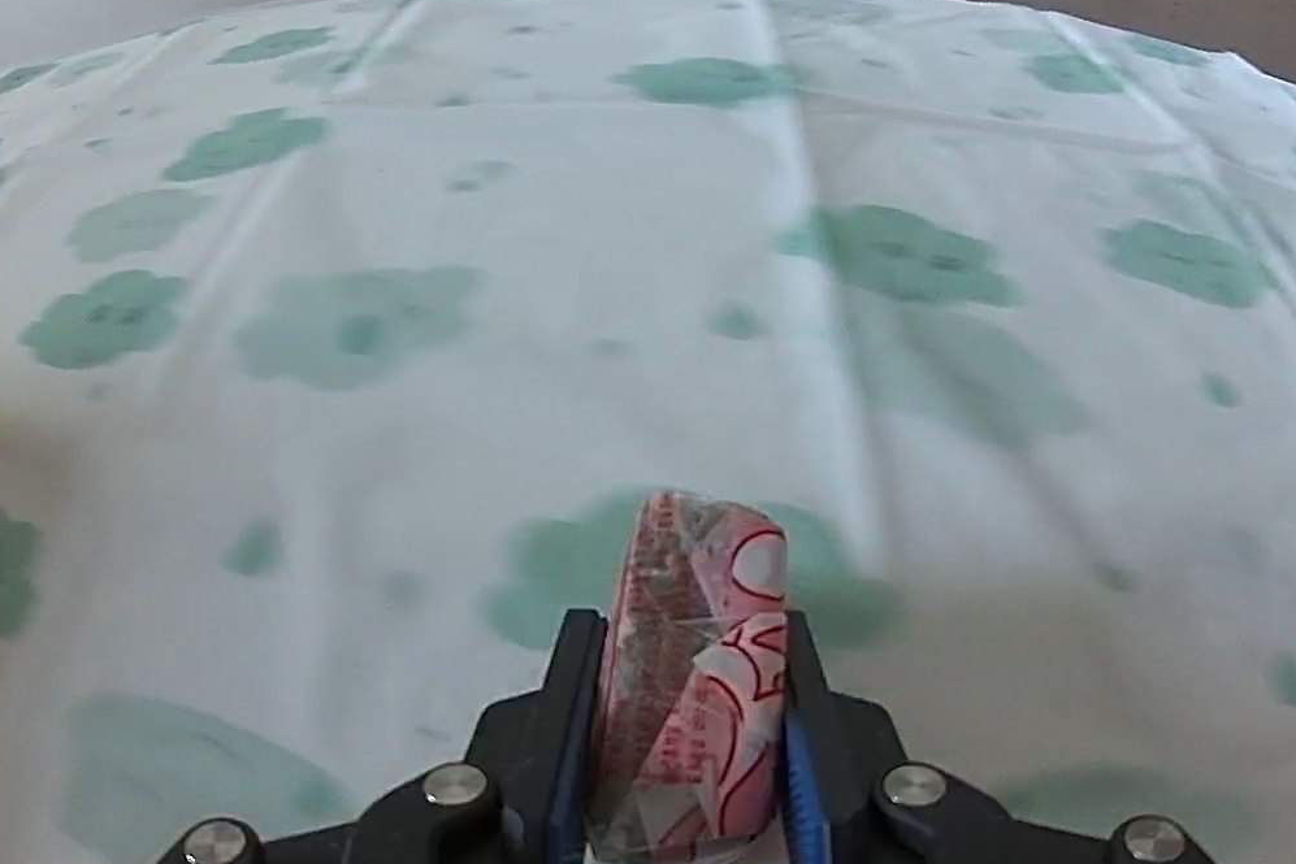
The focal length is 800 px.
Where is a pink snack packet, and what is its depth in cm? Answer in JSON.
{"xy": [697, 680], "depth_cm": 9.3}
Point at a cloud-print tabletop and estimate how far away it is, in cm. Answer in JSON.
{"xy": [957, 329], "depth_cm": 19.5}
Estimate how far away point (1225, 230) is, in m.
0.239
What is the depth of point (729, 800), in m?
0.087
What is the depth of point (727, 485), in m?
0.161
